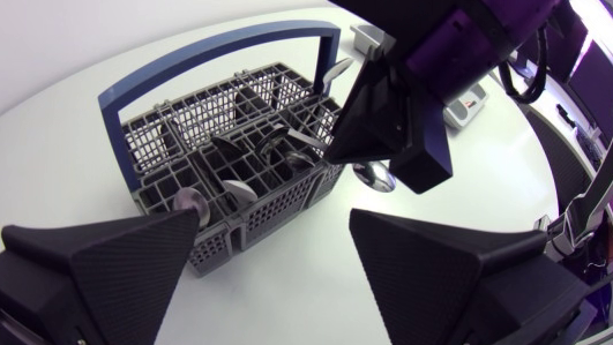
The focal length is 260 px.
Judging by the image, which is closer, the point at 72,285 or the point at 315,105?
the point at 72,285

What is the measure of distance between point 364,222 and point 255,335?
0.223 meters

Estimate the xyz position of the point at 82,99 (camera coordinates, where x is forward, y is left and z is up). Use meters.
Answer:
(0.351, 0.426, 0.131)

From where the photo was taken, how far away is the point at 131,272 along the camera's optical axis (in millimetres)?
54

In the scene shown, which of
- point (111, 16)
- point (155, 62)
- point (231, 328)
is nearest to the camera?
point (155, 62)

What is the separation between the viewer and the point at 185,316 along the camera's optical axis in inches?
9.11

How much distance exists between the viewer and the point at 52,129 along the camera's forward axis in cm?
30.0

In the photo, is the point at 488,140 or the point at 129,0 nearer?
the point at 129,0

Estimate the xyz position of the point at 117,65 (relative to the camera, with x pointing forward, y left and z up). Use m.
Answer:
(0.420, 0.404, 0.227)

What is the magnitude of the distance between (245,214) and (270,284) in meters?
0.125

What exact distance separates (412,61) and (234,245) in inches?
9.05

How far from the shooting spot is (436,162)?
0.093m

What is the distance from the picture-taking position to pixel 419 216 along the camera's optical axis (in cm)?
36.7

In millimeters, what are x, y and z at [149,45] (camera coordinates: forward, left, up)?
(473, 359, 291)

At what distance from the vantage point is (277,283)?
0.278m

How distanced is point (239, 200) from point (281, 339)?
172mm

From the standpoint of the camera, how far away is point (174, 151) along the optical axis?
212mm

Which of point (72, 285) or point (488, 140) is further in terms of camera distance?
point (488, 140)

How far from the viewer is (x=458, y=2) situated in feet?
0.299

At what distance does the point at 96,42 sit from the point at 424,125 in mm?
642

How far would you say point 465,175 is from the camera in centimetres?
43.6

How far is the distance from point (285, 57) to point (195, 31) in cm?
24.4

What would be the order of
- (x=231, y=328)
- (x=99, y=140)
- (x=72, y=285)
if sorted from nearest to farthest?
1. (x=72, y=285)
2. (x=231, y=328)
3. (x=99, y=140)
